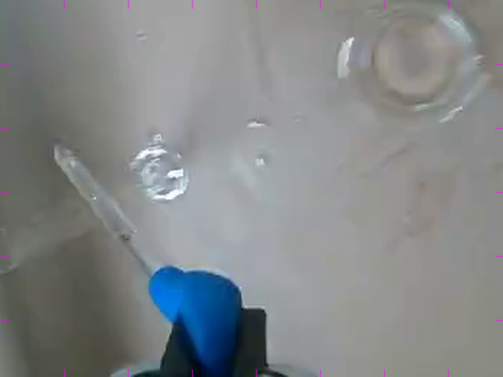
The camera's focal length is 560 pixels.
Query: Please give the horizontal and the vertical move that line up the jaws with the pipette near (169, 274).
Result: Left 14 millimetres / up 19 millimetres.
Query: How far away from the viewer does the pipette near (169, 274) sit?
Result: 150 millimetres.
